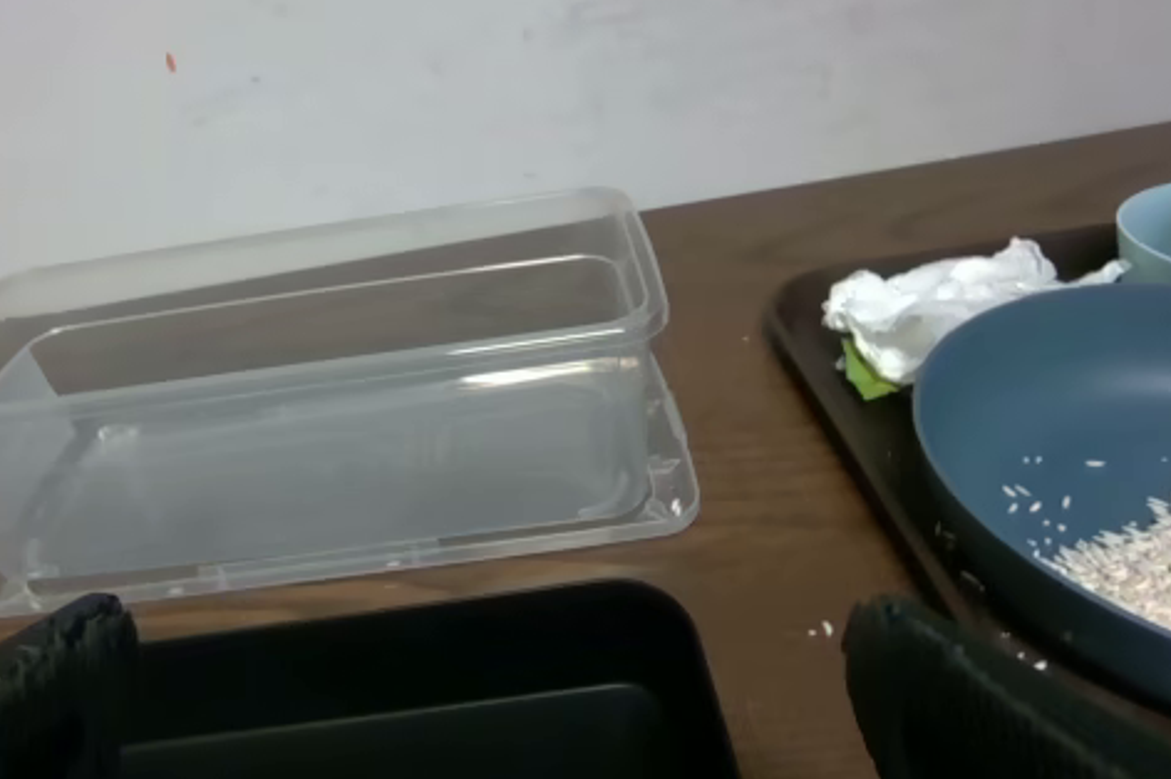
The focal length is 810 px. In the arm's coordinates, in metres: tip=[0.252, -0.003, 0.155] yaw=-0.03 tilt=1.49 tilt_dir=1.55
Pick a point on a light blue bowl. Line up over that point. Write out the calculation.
Light blue bowl: pixel (1164, 212)
Spot straight below the gripper: below the image
Gap right in the image ≈ 0.312 m
Gap up in the image ≈ 0.300 m
Image right, in the arm's axes = (cos(yaw), sin(yaw)) = (cos(-0.03), sin(-0.03)) = (1.000, -0.030)
Image up, in the arm's axes = (-sin(yaw), cos(yaw)) = (0.030, 1.000)
Move = gap right * image right + gap up * image up = 0.312 * (1.000, -0.030) + 0.300 * (0.030, 1.000) = (0.321, 0.291) m
New position = tip + move = (0.252, -0.003) + (0.321, 0.291) = (0.573, 0.288) m
Distance to move = sqrt(0.321^2 + 0.291^2) = 0.433 m
Lined up to begin with (within 0.02 m)? 0.433 >= 0.02, so no
